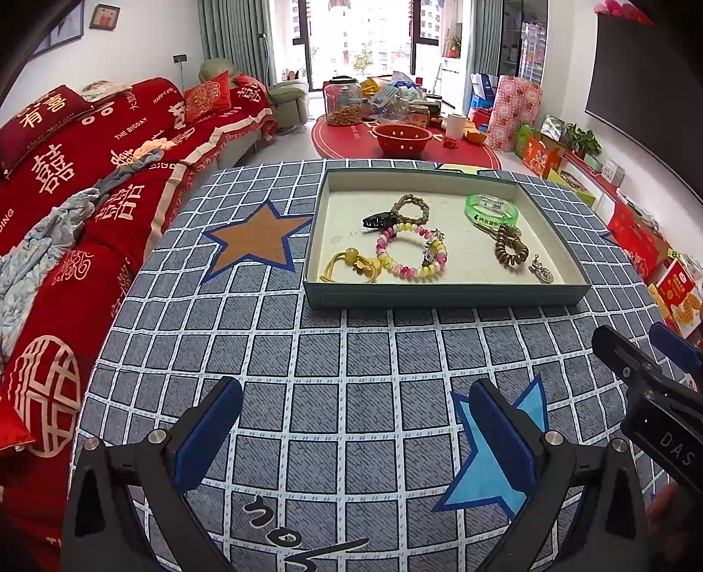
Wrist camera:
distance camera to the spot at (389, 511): 13.3 cm
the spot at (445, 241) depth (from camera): 28.2 cm
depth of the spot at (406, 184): 35.2 cm
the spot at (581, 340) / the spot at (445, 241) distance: 18.6 cm
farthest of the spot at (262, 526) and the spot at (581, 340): The spot at (581, 340)
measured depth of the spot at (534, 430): 6.5 cm
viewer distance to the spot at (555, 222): 32.7 cm
